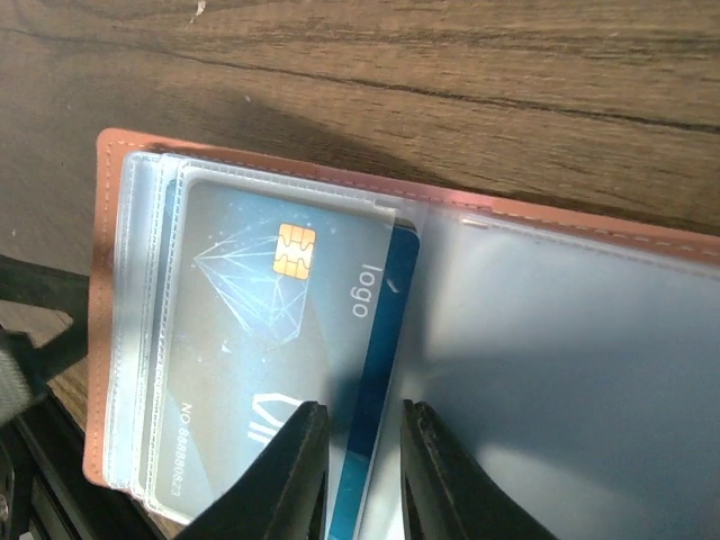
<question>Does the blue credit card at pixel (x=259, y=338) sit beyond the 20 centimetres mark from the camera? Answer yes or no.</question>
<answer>No</answer>
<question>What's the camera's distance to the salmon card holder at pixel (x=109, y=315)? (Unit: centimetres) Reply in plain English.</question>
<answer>Seen from the camera, the salmon card holder at pixel (x=109, y=315) lies at a depth of 11.7 centimetres.</answer>
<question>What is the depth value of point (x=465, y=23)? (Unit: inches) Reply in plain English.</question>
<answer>The distance from the camera to point (x=465, y=23) is 3.6 inches.</answer>
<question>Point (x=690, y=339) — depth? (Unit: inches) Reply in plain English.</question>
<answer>The camera sees point (x=690, y=339) at a depth of 2.6 inches.</answer>
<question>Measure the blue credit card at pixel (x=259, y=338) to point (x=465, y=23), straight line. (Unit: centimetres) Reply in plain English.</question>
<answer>Taking depth into account, the blue credit card at pixel (x=259, y=338) and point (x=465, y=23) are 8.1 centimetres apart.</answer>
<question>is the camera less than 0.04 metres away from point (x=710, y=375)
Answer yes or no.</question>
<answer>No</answer>
